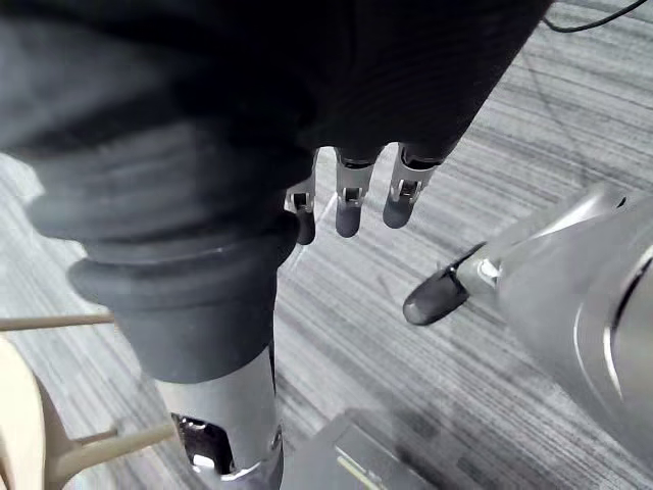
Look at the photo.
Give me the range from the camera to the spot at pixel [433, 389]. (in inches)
20.7 inches from the camera.
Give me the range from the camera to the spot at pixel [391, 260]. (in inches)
22.7 inches from the camera.
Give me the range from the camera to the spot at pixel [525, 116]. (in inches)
20.4 inches from the camera.
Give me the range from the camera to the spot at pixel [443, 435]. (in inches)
20.2 inches from the camera.
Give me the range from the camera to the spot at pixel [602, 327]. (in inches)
4.8 inches from the camera.
